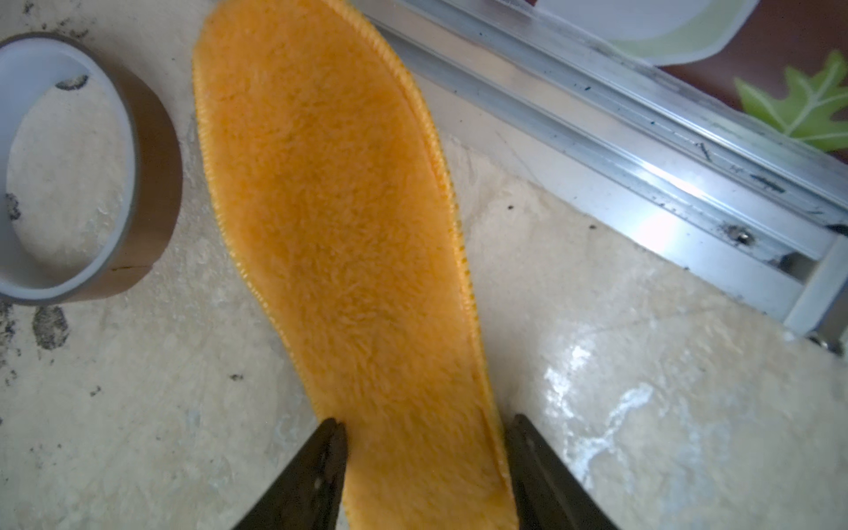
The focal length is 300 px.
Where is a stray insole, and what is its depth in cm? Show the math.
Position in the image: (331, 206)
Edge pixels: (261, 305), (461, 234)
Size in pixels = √((461 − 261)² + (305 − 234)²) = 212 px
True size ≈ 7.0 cm
Depth = focal length × true size / size in pixels = 300 × 7.0 / 212 = 9.9 cm
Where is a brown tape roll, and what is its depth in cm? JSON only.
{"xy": [156, 183], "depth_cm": 10.3}
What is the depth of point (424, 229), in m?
0.092
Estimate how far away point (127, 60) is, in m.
0.114
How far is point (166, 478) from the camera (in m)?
0.115
